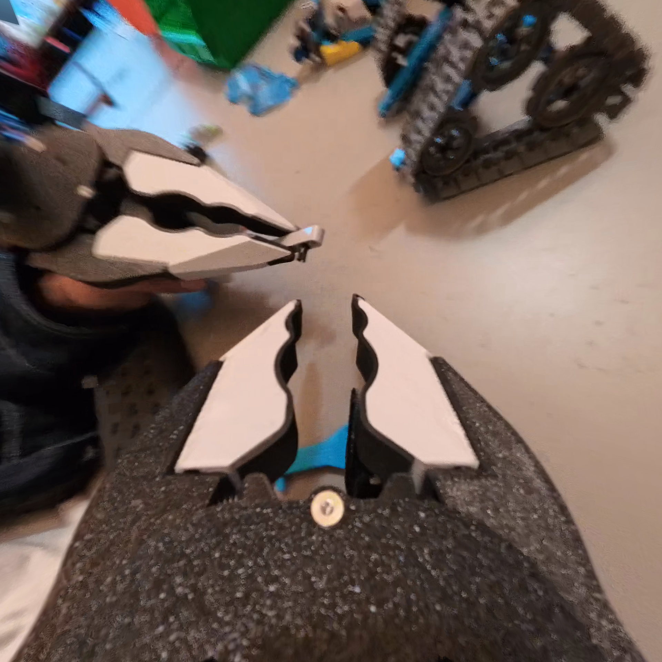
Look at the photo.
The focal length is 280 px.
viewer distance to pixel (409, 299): 0.173 m.
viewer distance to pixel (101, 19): 1.987 m.
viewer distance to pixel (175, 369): 0.228 m.
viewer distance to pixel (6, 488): 0.222 m.
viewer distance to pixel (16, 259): 0.202 m.
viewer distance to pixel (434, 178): 0.183 m.
